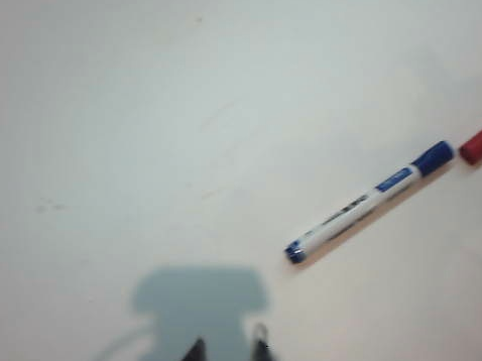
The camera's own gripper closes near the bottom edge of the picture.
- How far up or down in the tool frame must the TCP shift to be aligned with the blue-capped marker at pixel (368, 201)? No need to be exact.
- 10 cm down
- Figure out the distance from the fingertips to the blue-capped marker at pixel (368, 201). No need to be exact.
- 25 cm
